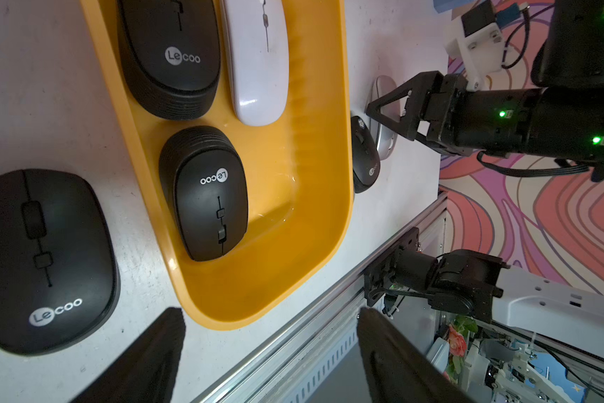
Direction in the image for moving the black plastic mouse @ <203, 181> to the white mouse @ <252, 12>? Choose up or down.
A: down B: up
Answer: B
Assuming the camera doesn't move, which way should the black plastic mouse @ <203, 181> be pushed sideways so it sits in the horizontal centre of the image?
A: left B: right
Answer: B
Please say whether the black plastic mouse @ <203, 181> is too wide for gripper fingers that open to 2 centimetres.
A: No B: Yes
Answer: B
